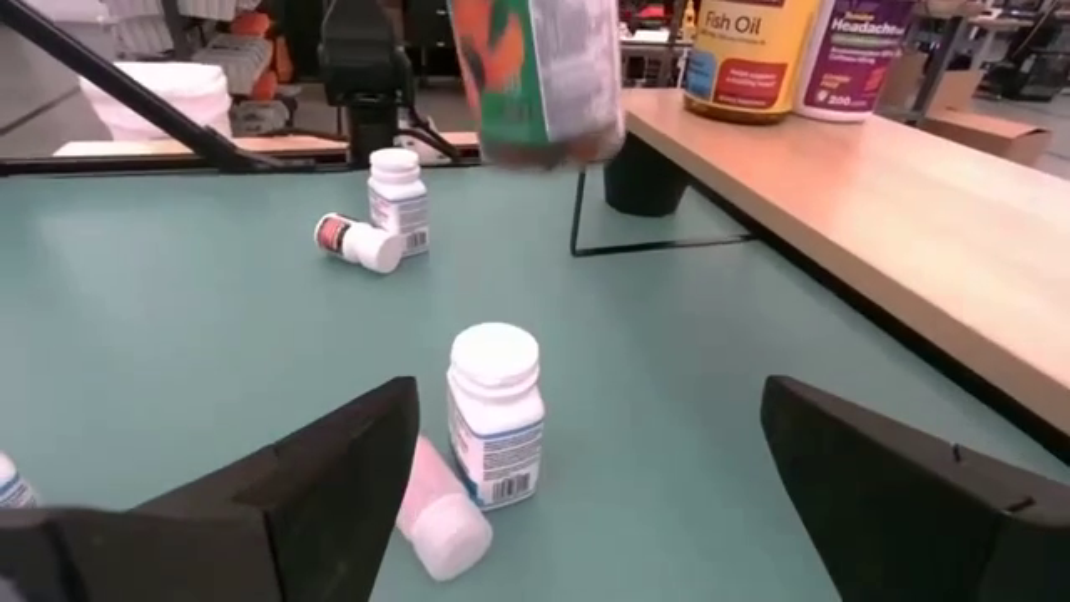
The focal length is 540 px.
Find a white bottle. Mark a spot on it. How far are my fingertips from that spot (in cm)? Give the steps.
Where the fingertips would meet: pixel (589, 395), depth ≈ 10.9 cm
White bottle: pixel (495, 400), depth ≈ 23.4 cm
Forward = object depth - fingertip depth = 23.4 - 10.9 = 12.5 cm
Right of the fingertips ≈ -2.8 cm
Down from the fingertips ≈ 2.4 cm
Total distance = sqrt(forward^2 + right^2 + down^2) = sqrt(12.5^2 + (-2.8)^2 + 2.4^2) = 13.0 cm
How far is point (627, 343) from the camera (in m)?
0.389
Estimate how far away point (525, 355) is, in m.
0.240
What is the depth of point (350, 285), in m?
0.425
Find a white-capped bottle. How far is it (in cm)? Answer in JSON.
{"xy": [17, 492], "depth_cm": 20.4}
